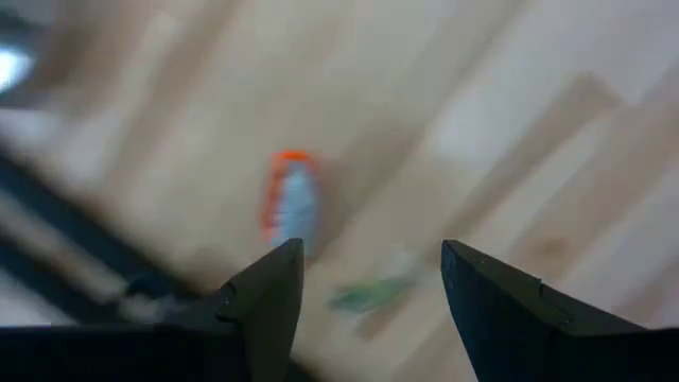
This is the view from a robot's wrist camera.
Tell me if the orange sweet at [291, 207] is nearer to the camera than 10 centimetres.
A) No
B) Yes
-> A
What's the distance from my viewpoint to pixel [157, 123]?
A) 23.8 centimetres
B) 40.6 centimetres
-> A
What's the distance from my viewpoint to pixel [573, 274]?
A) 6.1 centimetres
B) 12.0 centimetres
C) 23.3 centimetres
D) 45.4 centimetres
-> C
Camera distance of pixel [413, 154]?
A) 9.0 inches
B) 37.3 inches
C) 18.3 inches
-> A
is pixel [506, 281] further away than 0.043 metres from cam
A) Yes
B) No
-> A
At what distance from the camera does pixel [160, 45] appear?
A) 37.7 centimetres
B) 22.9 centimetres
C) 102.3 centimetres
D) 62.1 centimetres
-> B
